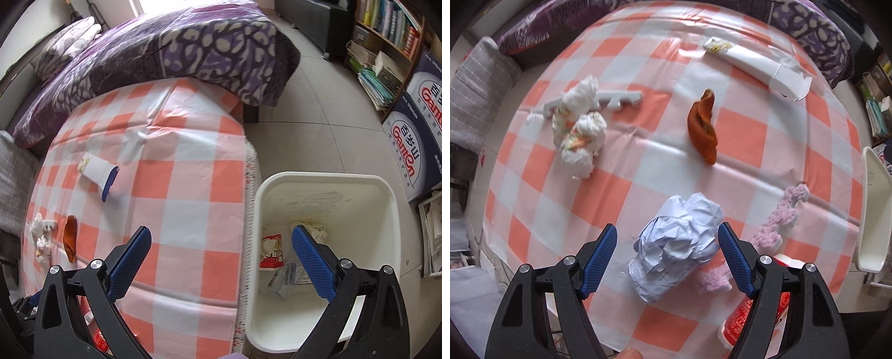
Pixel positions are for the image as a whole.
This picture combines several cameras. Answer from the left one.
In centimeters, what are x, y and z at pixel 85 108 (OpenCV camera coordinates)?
(-40.9, -21.5, 37.3)

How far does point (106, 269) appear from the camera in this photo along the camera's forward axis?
0.206 feet

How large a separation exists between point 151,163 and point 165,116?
9.5 centimetres

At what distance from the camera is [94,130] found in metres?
0.292

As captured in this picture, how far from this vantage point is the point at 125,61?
33.5 cm

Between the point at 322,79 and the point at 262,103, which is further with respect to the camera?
the point at 322,79

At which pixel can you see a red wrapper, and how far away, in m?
[271,249], 0.359 m

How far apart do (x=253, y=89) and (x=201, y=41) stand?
0.172 m

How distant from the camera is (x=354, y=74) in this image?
679mm

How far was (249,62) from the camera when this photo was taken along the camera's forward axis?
31.0 cm

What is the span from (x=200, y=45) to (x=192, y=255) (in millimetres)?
416

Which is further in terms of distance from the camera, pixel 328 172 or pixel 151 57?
pixel 328 172

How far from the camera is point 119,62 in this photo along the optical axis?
336 millimetres

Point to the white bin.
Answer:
[389,210]

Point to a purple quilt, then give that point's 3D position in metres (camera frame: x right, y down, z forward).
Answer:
[195,44], at (-0.062, -0.315, 0.311)

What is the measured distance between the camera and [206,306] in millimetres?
154

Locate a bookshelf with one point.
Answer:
[386,40]

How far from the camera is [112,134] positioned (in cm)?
27.8

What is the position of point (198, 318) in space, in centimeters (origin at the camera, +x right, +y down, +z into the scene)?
(-2.5, 15.6, 14.7)

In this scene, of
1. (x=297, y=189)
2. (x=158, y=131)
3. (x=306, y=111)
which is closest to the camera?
(x=297, y=189)

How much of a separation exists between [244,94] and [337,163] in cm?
37.3
